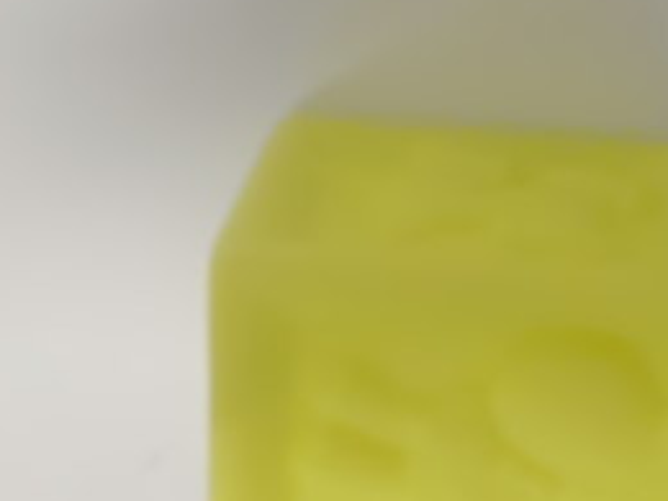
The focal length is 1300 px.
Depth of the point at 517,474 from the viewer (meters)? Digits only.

0.125

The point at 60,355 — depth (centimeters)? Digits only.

18.3

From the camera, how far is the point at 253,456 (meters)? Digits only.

0.125

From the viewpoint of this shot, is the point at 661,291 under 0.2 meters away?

yep

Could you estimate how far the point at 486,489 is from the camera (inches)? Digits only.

5.0

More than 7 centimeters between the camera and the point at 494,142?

yep

